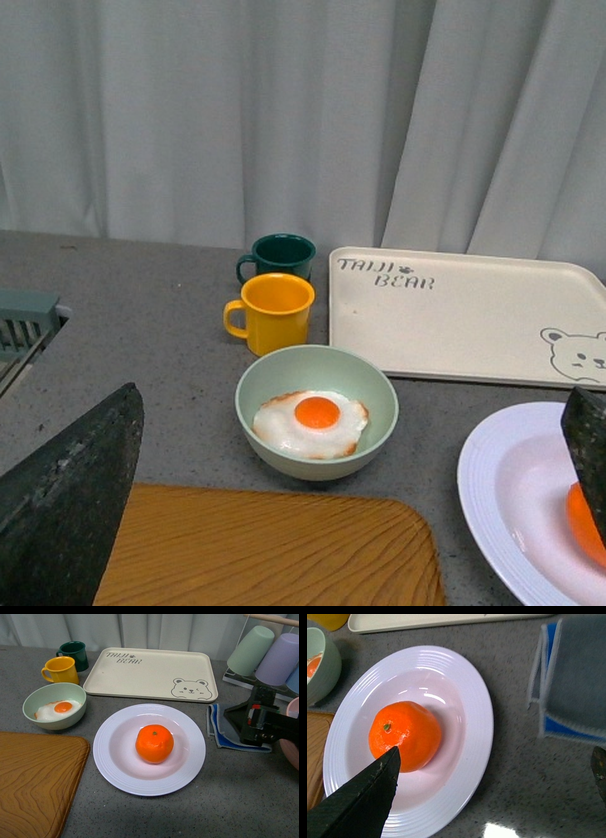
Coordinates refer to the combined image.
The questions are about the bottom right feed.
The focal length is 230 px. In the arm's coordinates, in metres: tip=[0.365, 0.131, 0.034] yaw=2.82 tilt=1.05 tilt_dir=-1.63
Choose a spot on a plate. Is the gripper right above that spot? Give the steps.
Plate: at (474, 716)
Where the gripper would land: (540, 788)
Gap right in the image: about -0.052 m
Gap up in the image: about 0.066 m
Image right, in the arm's axes = (cos(yaw), sin(yaw)) = (cos(2.82), sin(2.82)) = (-0.949, 0.316)
Image up, in the arm's axes = (-sin(yaw), cos(yaw)) = (-0.316, -0.949)
Move = gap right * image right + gap up * image up = -0.052 * (-0.949, 0.316) + 0.066 * (-0.316, -0.949) = (0.028, -0.079) m
New position = tip + move = (0.365, 0.131) + (0.028, -0.079) = (0.393, 0.052) m
Length of the move = sqrt(0.028^2 + (-0.079)^2) = 0.084 m
Lined up (within 0.02 m)? 0.084 >= 0.02, so no
